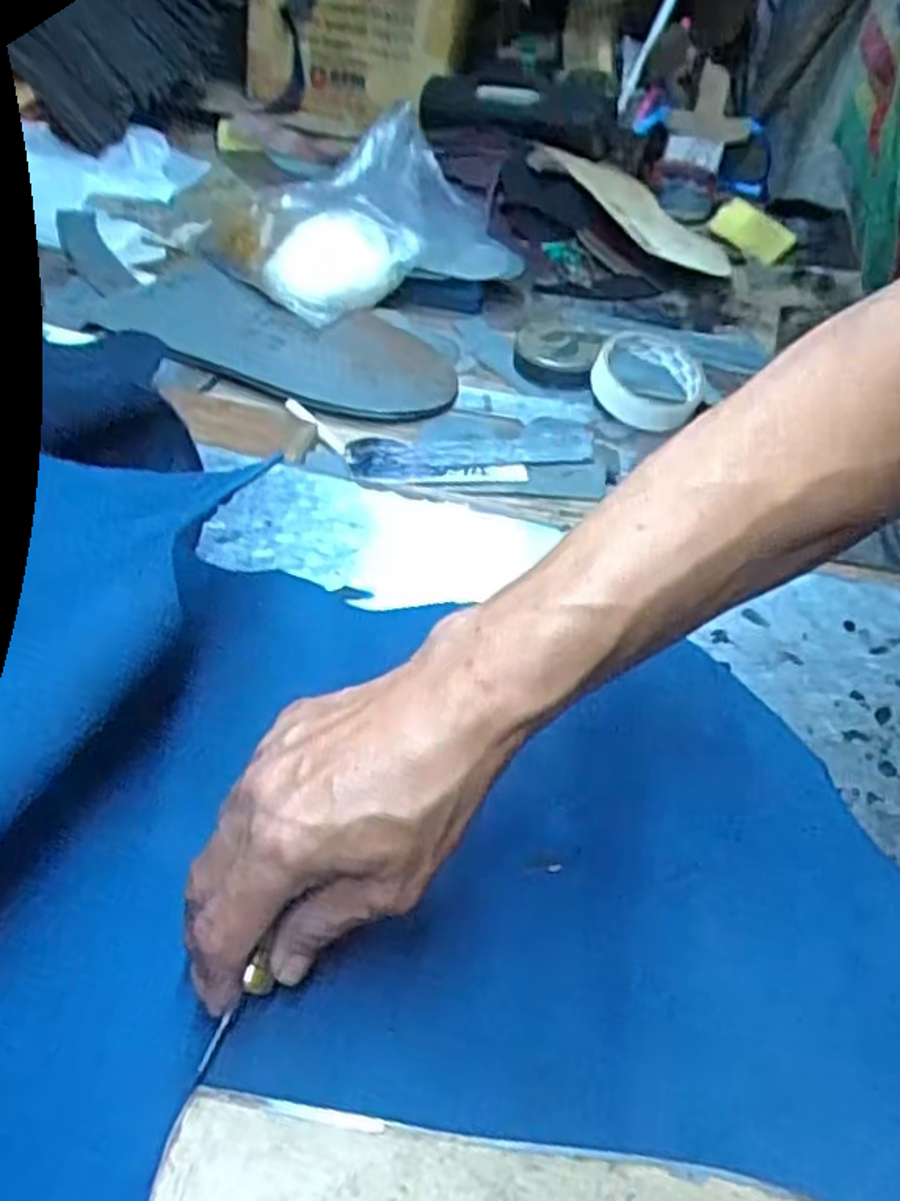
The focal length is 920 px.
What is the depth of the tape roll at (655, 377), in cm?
72.1
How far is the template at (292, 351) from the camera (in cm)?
75.0
